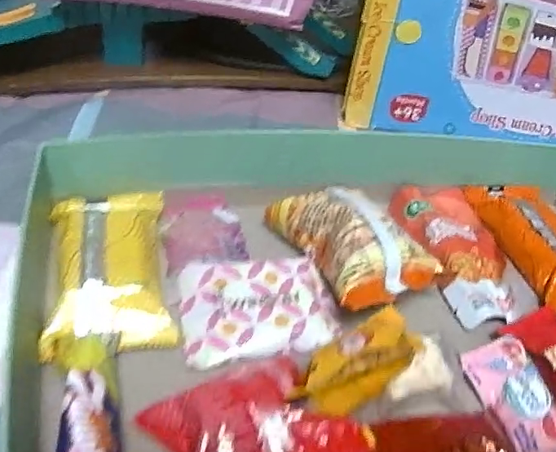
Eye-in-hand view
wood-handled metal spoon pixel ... no wood-handled metal spoon visible
